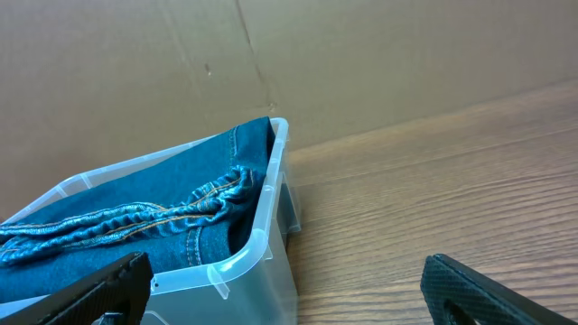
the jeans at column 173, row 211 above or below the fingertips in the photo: above
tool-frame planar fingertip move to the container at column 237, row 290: 3 centimeters to the left, then 9 centimeters down
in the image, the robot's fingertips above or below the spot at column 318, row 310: above
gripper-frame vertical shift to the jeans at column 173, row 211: 7 centimeters down
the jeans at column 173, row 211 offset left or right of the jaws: 10 centimeters to the left
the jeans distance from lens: 25 centimeters
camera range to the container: 20 centimeters
